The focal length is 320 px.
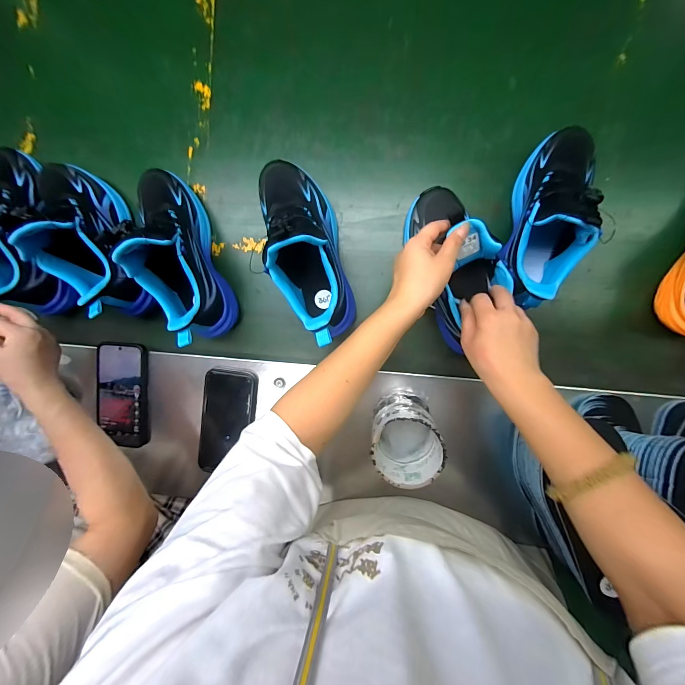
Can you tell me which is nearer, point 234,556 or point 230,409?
point 234,556

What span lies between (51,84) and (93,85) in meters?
0.077

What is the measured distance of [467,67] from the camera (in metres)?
0.449

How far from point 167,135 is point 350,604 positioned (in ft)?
2.125

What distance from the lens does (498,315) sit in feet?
1.037

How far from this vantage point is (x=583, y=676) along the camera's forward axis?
0.586ft

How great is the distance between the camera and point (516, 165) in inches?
17.71

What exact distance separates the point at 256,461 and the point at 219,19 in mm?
646

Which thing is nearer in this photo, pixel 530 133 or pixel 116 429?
pixel 530 133

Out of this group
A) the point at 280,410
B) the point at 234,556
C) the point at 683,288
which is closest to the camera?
the point at 234,556

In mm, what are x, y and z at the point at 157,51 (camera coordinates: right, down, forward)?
(-291, -458, 500)

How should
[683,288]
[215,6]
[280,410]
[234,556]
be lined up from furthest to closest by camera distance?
1. [215,6]
2. [683,288]
3. [280,410]
4. [234,556]

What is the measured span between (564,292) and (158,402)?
2.385ft

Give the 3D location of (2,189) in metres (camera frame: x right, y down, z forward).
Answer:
(-0.490, -0.221, 0.458)

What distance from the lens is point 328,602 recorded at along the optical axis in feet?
0.660

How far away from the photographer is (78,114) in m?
0.523

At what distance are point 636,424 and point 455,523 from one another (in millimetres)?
282

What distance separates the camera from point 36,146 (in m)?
0.526

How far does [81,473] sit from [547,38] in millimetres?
830

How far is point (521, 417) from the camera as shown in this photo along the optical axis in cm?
29.2

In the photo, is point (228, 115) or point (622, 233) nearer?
point (622, 233)

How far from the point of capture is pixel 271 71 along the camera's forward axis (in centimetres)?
48.3

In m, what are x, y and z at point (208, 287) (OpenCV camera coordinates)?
(-0.186, -0.076, 0.441)
